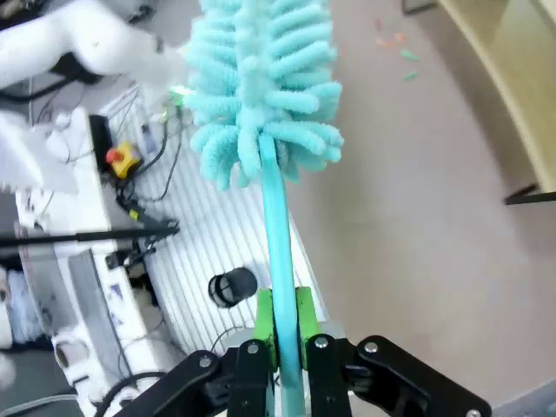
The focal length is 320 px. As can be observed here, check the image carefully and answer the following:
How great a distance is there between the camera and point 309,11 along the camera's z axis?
0.12 m

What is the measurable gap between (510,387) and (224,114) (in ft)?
1.97

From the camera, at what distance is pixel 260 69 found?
11.8 centimetres

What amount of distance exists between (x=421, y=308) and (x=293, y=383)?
43.9cm

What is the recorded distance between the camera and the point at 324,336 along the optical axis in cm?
10.4

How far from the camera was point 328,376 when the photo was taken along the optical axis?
0.275 ft

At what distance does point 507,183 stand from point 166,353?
0.91 m

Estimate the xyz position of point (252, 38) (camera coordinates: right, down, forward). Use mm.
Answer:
(-8, -75, 117)

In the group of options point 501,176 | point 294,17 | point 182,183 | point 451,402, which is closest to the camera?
point 451,402

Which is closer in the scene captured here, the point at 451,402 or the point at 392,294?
the point at 451,402

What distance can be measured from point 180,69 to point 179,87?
44 mm

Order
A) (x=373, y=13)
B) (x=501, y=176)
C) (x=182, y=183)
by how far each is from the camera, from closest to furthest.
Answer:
(x=501, y=176), (x=373, y=13), (x=182, y=183)

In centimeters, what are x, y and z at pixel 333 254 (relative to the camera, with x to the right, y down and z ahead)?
(10.7, 6.4, 54.4)

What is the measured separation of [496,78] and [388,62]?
198 mm

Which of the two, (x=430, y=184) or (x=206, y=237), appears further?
(x=206, y=237)

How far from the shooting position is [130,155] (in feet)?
2.59

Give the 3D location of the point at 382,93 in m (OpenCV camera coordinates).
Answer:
(0.194, -0.219, 0.503)

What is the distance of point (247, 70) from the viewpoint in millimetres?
115

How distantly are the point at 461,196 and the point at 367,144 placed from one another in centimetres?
18.3

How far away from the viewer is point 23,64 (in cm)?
38.5

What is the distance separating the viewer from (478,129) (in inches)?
16.72

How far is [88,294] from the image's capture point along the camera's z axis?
2.793 ft
